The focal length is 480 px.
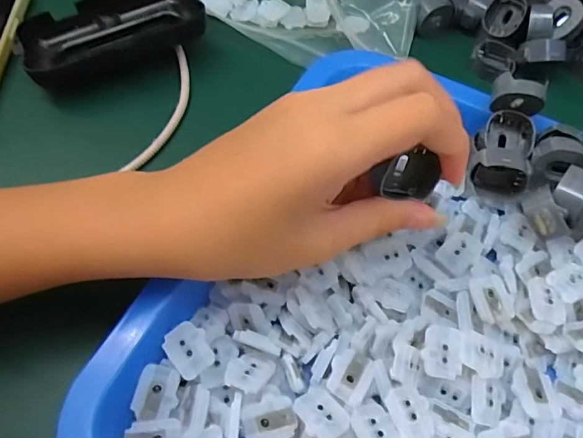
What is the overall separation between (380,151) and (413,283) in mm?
92

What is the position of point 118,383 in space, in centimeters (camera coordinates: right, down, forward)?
(-6.7, 6.4, 18.9)

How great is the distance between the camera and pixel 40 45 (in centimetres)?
28.4

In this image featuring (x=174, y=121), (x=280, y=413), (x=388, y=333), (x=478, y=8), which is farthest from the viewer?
(x=478, y=8)

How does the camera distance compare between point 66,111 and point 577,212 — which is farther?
point 66,111

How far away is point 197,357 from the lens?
20.0 centimetres

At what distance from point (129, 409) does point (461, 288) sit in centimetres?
15.4

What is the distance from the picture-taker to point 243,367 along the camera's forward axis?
0.664 feet

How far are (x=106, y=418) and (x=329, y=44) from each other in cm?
25.1

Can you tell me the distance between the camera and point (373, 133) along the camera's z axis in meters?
0.163

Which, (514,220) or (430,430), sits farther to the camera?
(514,220)

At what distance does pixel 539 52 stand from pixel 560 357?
0.645 ft

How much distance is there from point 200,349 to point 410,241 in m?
0.115

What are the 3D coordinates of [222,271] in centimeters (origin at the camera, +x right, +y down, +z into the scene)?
(-2.7, 2.1, 18.9)

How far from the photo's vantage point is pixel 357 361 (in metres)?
0.204

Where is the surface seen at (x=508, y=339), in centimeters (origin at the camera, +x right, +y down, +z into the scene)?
(9.9, 5.5, 22.3)

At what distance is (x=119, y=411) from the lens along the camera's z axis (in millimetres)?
188

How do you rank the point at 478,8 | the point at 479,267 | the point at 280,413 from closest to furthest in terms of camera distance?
the point at 280,413 → the point at 479,267 → the point at 478,8

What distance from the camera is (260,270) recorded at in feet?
0.629

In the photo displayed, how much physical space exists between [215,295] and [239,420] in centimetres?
5.5

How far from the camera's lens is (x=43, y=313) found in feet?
0.813

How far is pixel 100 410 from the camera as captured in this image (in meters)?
0.183

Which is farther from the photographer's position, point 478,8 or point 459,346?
point 478,8
